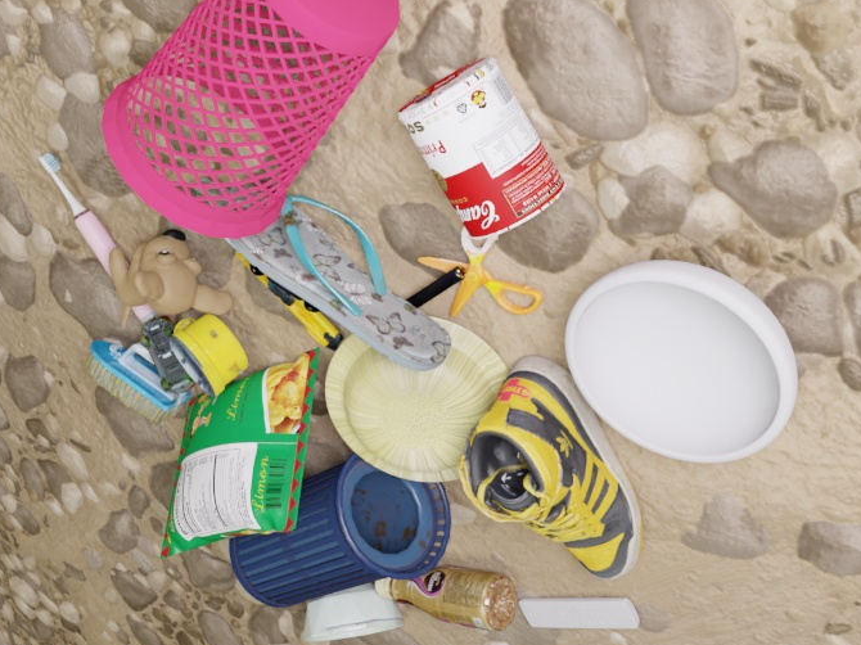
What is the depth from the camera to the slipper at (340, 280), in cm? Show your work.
Edge pixels: (278, 218), (434, 368)
Real size across the view ~ 19.7 cm
Size in the image = sqrt((434 - 278)**2 + (368 - 218)**2) = 216 px
Focal length ~ 1180 px
Distance from the camera = focal length * real size / size in the image = 1180 * 19.7 / 216 = 107.6 cm
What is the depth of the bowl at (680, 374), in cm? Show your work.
Edge pixels: (566, 361), (796, 361)
Real size across the view ~ 17.9 cm
Size in the image = 796 - 566 = 230 px
Distance from the camera = focal length * real size / size in the image = 1180 * 17.9 / 230 = 91.8 cm
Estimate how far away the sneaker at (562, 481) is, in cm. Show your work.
Edge pixels: (465, 447), (641, 542)
Real size across the view ~ 17.9 cm
Size in the image = sqrt((641 - 465)**2 + (542 - 447)**2) = 200 px
Distance from the camera = focal length * real size / size in the image = 1180 * 17.9 / 200 = 105.6 cm
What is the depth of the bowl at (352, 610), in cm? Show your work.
Edge pixels: (301, 634), (401, 613)
Real size across the view ~ 11.8 cm
Size in the image = sqrt((401 - 301)**2 + (634 - 613)**2) = 102 px
Distance from the camera = focal length * real size / size in the image = 1180 * 11.8 / 102 = 136.5 cm
